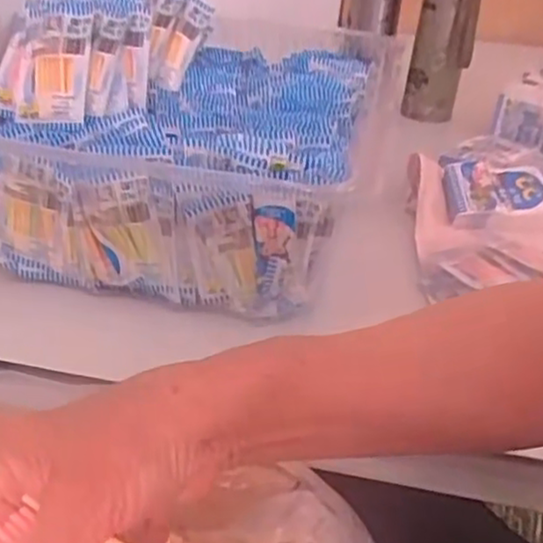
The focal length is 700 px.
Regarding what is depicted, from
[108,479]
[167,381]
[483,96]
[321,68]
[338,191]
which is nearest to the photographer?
[108,479]

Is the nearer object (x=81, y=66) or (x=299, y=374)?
(x=299, y=374)

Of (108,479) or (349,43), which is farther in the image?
(349,43)

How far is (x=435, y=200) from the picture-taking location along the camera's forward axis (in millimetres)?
714

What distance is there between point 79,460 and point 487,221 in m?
0.544

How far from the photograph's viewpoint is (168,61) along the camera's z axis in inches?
27.80

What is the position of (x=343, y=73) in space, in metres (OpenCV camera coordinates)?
(0.065, -0.183, 0.679)

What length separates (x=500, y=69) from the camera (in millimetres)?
1403

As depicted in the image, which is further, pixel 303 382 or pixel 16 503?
pixel 303 382

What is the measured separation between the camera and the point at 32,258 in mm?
560

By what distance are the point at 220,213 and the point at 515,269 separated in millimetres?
262

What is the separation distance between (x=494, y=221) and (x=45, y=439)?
1.781 ft

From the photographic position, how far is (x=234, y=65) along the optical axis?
0.788m

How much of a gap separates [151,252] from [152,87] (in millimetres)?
209

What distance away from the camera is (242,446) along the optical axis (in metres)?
0.277

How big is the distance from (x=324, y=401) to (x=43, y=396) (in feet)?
0.743

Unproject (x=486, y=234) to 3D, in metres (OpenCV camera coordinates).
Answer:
(0.202, -0.034, 0.687)

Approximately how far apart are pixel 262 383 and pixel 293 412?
0.069 ft

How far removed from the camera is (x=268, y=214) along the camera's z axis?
1.609 ft

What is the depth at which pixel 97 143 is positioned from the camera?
1.844ft

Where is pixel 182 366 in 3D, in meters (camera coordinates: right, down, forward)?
(-0.035, 0.037, 0.271)

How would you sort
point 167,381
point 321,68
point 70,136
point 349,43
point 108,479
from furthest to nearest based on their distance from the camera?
point 349,43 → point 321,68 → point 70,136 → point 167,381 → point 108,479

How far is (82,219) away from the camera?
52.0 cm
